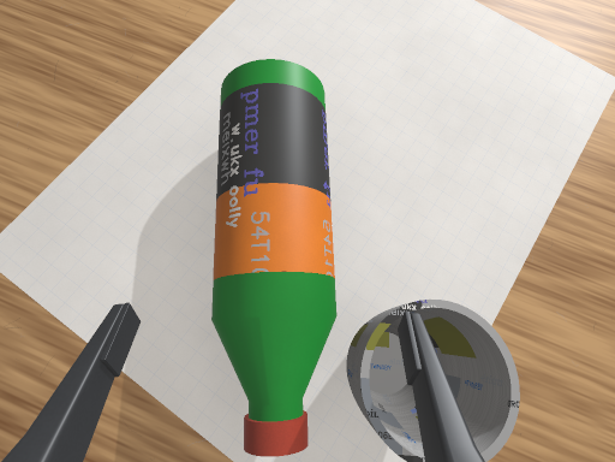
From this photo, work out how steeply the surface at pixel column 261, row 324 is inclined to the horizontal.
~28 degrees

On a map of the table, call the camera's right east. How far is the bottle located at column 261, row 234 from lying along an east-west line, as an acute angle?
~88 degrees

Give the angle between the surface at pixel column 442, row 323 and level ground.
~87 degrees

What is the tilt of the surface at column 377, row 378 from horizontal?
~0 degrees

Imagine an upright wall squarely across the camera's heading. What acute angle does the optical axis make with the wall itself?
~16 degrees

